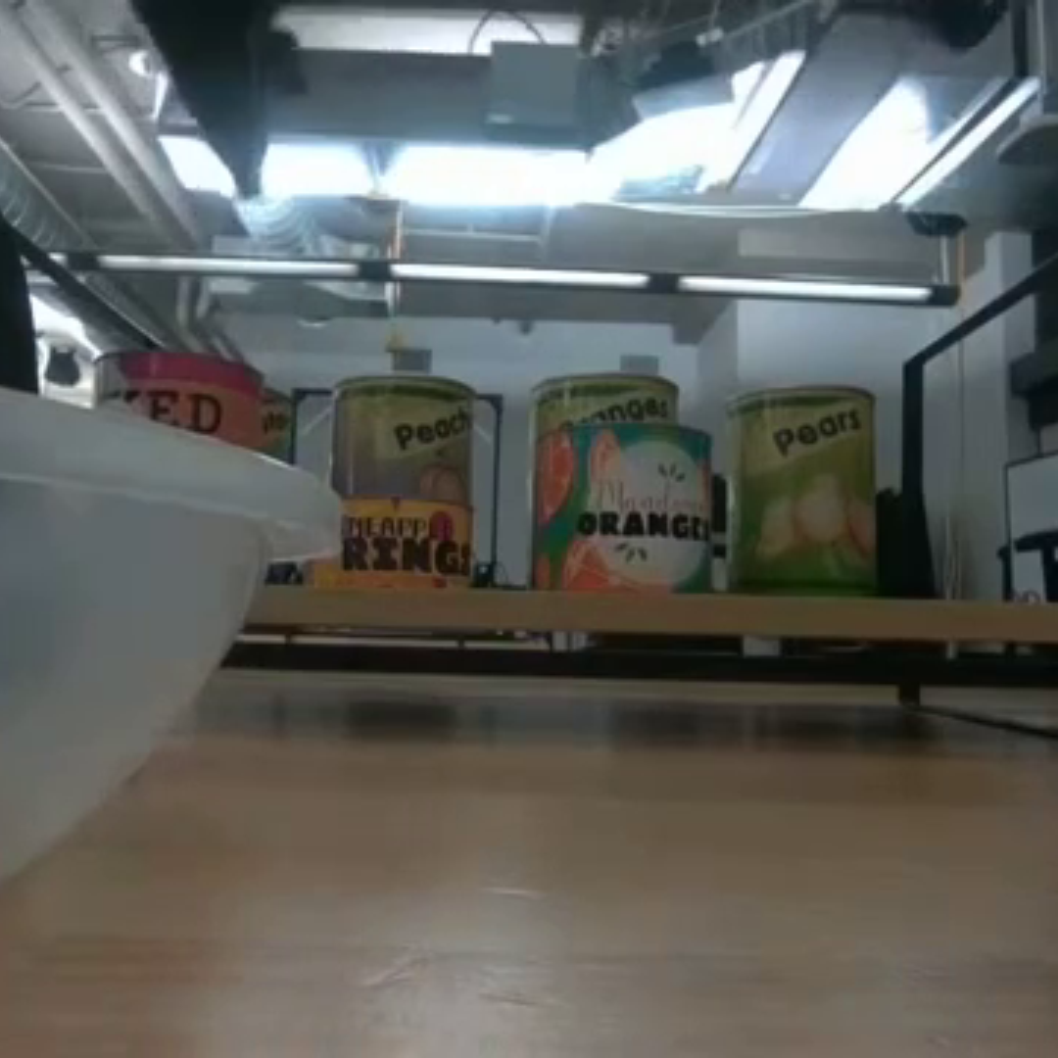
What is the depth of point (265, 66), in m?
0.42
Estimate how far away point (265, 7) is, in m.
0.38
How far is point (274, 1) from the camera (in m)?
0.39
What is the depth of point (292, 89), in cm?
49.5
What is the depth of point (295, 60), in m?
0.43
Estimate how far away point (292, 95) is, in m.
0.49
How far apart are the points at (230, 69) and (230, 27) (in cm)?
1.5
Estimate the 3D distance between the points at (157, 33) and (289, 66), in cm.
7.0
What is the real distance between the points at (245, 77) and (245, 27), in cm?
1.8
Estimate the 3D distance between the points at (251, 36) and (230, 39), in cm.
0.9
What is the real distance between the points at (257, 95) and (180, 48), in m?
0.04
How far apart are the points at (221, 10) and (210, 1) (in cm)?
0.7
